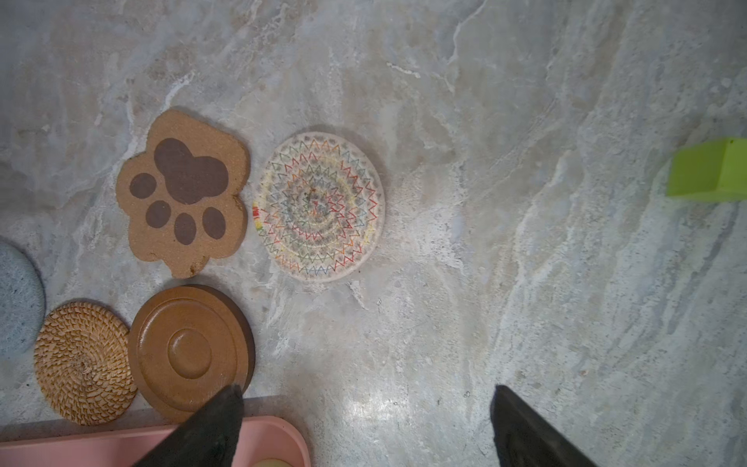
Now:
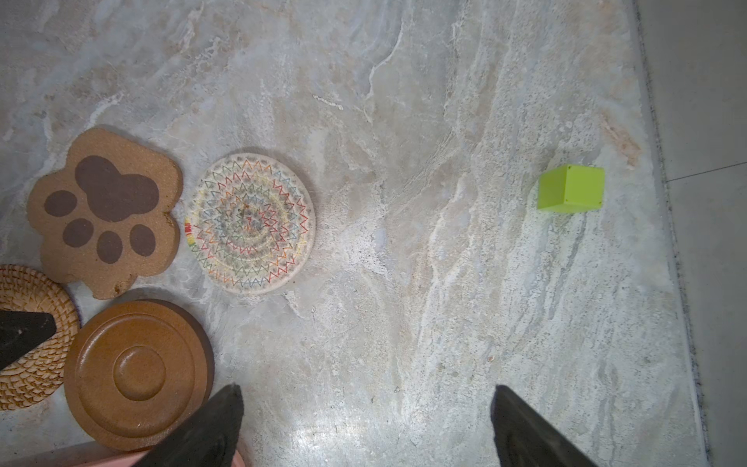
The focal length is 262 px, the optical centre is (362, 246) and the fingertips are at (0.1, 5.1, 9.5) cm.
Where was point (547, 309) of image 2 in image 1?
[667, 321]
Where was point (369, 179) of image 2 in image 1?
[447, 159]
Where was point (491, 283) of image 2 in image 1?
[592, 285]
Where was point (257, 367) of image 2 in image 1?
[320, 355]
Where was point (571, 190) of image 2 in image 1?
[730, 173]
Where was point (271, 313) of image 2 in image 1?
[335, 303]
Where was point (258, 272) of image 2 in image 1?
[324, 260]
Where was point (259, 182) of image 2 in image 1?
[326, 164]
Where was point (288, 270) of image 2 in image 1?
[355, 259]
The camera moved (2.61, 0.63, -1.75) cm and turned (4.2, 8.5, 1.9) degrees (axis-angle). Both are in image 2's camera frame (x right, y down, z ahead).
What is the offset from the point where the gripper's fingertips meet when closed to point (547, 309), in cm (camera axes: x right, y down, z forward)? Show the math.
In image 1: (667, 321)
Lens distortion: small
Corrected for the turn = (667, 321) rotated by (-4.2, -8.5, -1.9) degrees = (595, 322)
Shift in x = 595 − 547 = 48 px
Pixels from centre = 595 − 362 = 233 px
Depth = (focal length × move right − pixels from centre × move ahead) ÷ shift = (262 × 2.61 − 233 × (-1.75)) ÷ 48 = (683.82 − (-407.75)) ÷ 48 = 1091.57 ÷ 48 = 22.7 cm
Right of the camera ≈ 16.1 cm
Down from the camera ≈ 5.0 cm
From the fingertips = (right, down, depth) − fingertips = (16.1, 5.0, 22.7) − (0.1, 5.1, 9.5) = (16.0, -0.1, 13.2) cm
Would closing now pinch that exact spot? no
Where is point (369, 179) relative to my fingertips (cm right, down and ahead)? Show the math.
In image 1: (447, 159)
Lens distortion: small
Corrected for the turn = (447, 159) rotated by (-4.2, -8.5, -1.9) degrees = (402, 180)
Shift in x = 402 − 369 = 33 px
Pixels from centre = 402 − 362 = 40 px
Depth = (focal length × move right − pixels from centre × move ahead) ÷ shift = (262 × 2.61 − 40 × (-1.75)) ÷ 33 = (683.82 − (-70)) ÷ 33 = 753.82 ÷ 33 = 22.8 cm
Right of the camera ≈ 0.6 cm
Down from the camera ≈ -5.5 cm
From the fingertips = (right, down, depth) − fingertips = (0.6, -5.5, 22.8) − (0.1, 5.1, 9.5) = (0.5, -10.6, 13.3) cm
Would closing now pinch that exact spot? no
